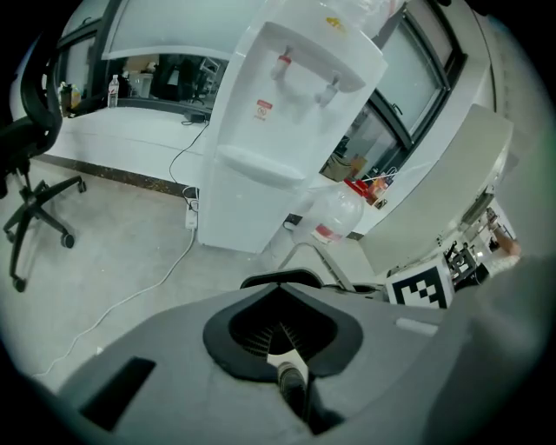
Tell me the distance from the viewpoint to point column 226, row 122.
9.4 inches
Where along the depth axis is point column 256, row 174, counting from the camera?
12.2 inches
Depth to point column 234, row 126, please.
10.1 inches
